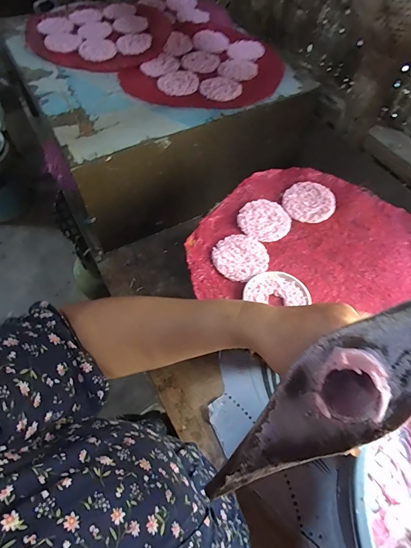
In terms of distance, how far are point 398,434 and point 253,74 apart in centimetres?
73.6

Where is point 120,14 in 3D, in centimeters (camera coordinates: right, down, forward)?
(-20.6, -62.4, 81.3)

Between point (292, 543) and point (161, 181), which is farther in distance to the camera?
point (161, 181)

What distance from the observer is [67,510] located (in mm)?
212

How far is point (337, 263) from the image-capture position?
0.500 meters

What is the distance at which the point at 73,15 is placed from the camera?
824mm

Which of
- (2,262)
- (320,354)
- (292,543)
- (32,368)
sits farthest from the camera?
(2,262)

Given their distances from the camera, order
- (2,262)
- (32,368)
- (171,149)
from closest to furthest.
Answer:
(32,368) → (171,149) → (2,262)

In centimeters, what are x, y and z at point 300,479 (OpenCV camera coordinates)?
(14.9, 32.1, 52.8)

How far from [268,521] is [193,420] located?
181 millimetres

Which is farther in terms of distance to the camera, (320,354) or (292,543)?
(292,543)

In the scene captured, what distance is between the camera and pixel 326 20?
2.747ft

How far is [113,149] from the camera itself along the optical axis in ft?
1.898

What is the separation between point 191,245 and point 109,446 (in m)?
0.293

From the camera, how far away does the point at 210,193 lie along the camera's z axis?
2.546 feet

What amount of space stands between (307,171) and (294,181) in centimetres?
3.1

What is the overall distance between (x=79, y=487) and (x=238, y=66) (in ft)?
2.568

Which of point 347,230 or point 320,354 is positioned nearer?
point 320,354

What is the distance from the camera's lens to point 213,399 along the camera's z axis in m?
0.582

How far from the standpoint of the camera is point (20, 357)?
258mm

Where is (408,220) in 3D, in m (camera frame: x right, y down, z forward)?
(0.315, -0.084, 0.523)

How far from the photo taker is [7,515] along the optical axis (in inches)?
7.29

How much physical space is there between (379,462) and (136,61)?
0.893 m
